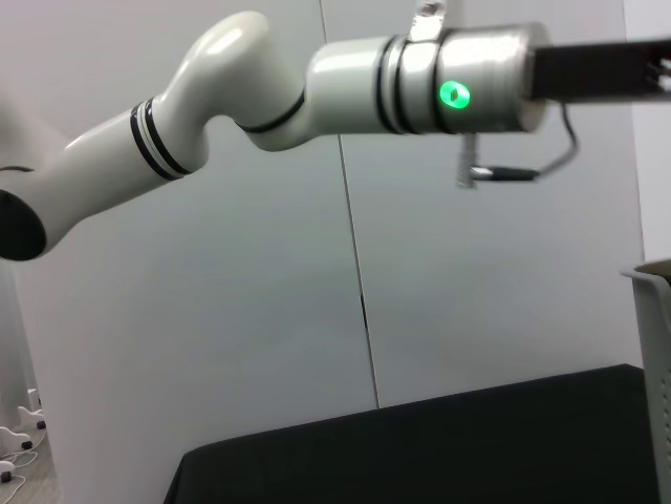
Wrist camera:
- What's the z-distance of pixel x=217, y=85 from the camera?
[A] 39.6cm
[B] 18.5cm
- [A] 39.6cm
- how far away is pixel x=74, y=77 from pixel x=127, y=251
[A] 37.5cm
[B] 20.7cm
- [B] 20.7cm
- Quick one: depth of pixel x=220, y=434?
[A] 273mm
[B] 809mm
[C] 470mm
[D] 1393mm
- [B] 809mm
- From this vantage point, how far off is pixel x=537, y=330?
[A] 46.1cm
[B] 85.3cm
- [B] 85.3cm
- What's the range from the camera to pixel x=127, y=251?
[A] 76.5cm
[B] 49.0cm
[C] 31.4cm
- [A] 76.5cm
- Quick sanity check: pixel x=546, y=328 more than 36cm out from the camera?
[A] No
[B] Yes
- [B] Yes
